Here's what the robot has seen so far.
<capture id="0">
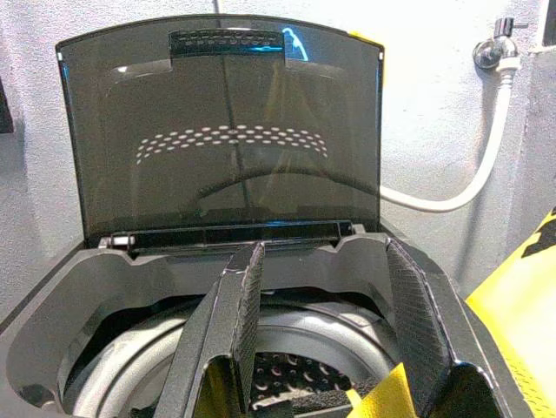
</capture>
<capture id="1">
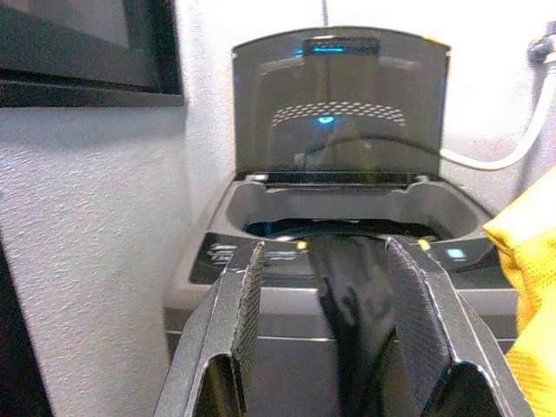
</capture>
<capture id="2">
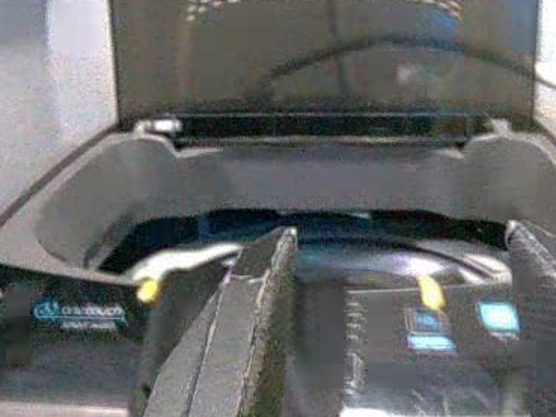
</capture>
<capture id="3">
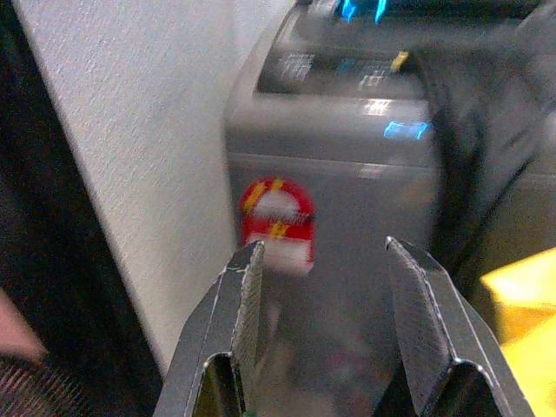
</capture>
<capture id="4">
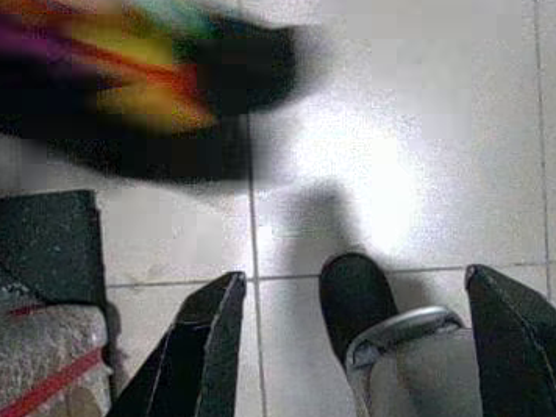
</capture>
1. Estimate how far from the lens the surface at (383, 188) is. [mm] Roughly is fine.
about 619 millimetres
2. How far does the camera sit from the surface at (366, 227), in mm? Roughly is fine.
about 622 millimetres
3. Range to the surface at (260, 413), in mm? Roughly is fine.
about 636 millimetres
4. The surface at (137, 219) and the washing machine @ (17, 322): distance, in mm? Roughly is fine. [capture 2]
about 287 millimetres
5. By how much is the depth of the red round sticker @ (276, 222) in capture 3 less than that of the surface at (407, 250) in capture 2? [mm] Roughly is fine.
302 millimetres
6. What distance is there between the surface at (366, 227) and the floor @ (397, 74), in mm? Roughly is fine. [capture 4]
about 151 millimetres
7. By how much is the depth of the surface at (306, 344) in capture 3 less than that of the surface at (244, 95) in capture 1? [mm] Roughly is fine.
232 millimetres
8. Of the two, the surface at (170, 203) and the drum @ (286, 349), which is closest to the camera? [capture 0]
the surface at (170, 203)
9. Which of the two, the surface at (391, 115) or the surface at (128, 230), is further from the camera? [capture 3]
the surface at (128, 230)
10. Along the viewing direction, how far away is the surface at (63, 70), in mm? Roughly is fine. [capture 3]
about 309 millimetres
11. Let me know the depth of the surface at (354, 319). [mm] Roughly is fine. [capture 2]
about 331 millimetres
